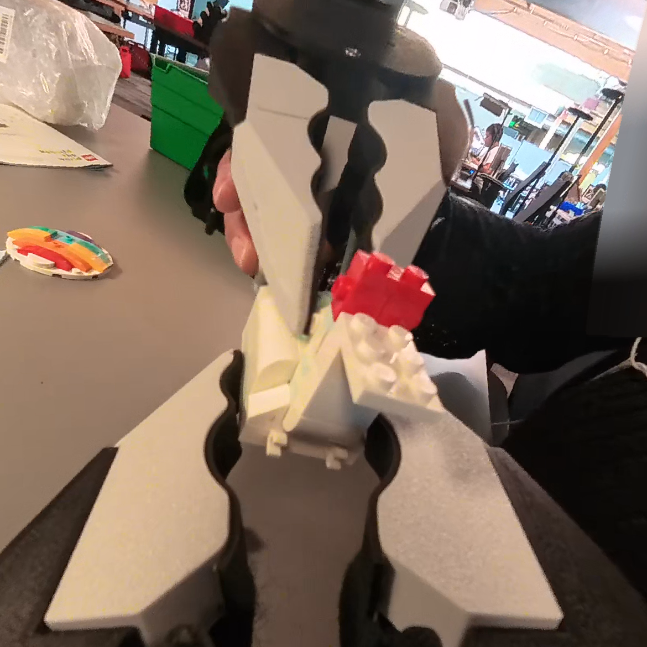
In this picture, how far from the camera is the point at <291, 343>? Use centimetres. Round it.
11

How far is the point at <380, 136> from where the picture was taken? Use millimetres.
152

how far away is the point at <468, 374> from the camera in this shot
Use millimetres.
403

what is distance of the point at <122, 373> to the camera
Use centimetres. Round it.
23

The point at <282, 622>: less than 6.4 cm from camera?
no

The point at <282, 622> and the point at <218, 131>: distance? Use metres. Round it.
0.43

